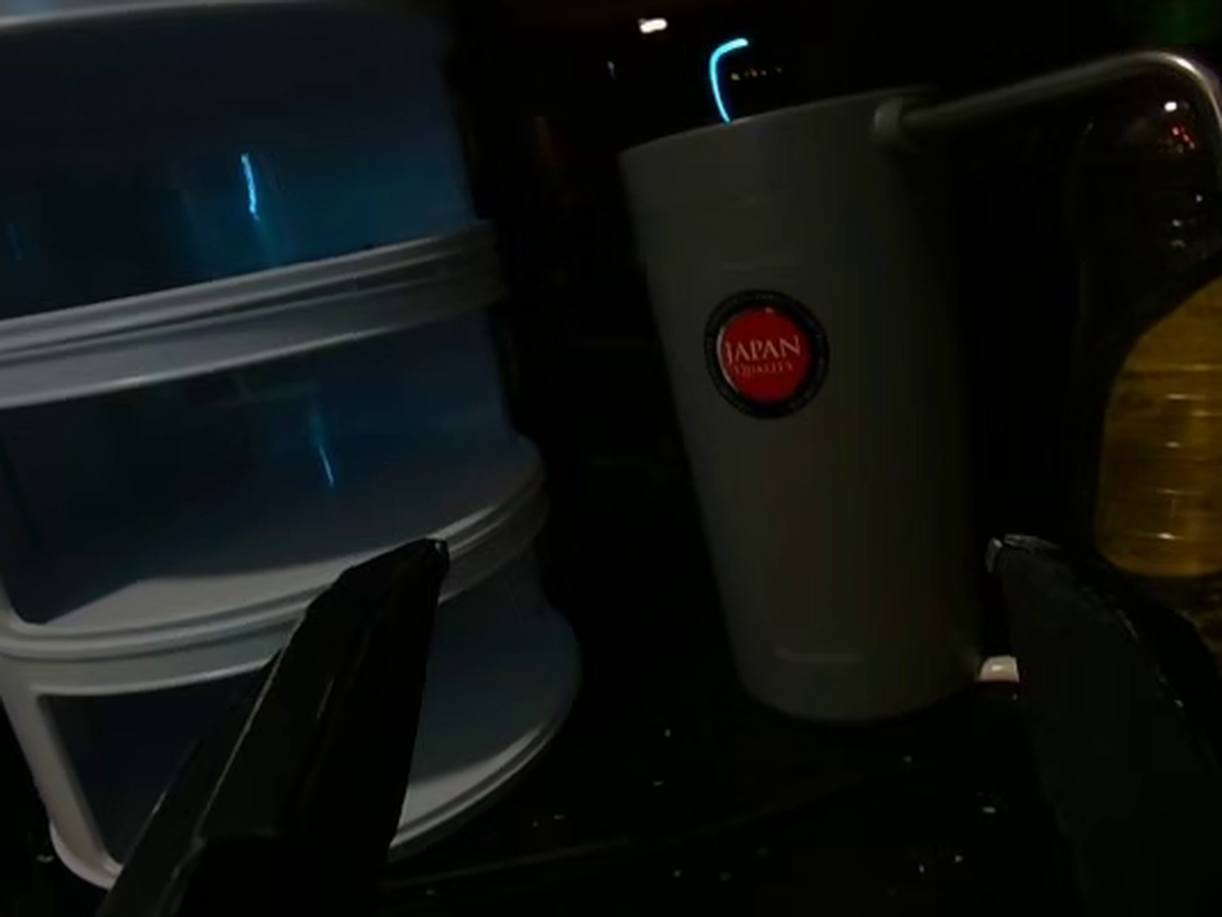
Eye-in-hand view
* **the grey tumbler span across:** 104 mm
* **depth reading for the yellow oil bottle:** 358 mm
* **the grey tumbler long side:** 233 mm
